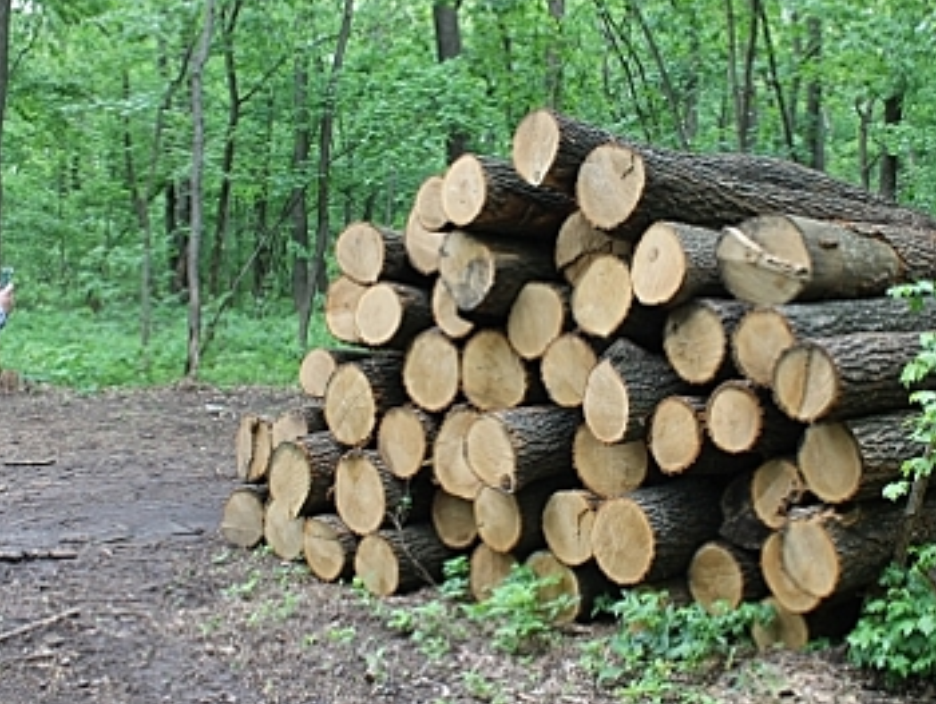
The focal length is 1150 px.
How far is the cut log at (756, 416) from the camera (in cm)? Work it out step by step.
Endpoints: (704, 427), (800, 428)
Actual size ≈ 38.1 cm
Size in the image = √((800 - 704)² + (428 - 427)²) = 96 px
Depth = focal length · actual size / size in the image = 1150 · 38.1 / 96 = 456.4 cm
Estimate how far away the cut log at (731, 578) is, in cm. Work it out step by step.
Endpoints: (686, 574), (761, 574)
Actual size ≈ 31.0 cm
Size in the image = 761 - 686 = 75 px
Depth = focal length · actual size / size in the image = 1150 · 31.0 / 75 = 475.3 cm
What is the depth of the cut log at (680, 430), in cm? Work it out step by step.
Endpoints: (675, 395), (675, 475)
Actual size ≈ 32.8 cm
Size in the image = 475 - 395 = 80 px
Depth = focal length · actual size / size in the image = 1150 · 32.8 / 80 = 471.5 cm
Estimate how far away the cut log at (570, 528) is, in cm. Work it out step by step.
Endpoints: (571, 489), (571, 566)
Actual size ≈ 33.8 cm
Size in the image = 566 - 489 = 77 px
Depth = focal length · actual size / size in the image = 1150 · 33.8 / 77 = 504.8 cm
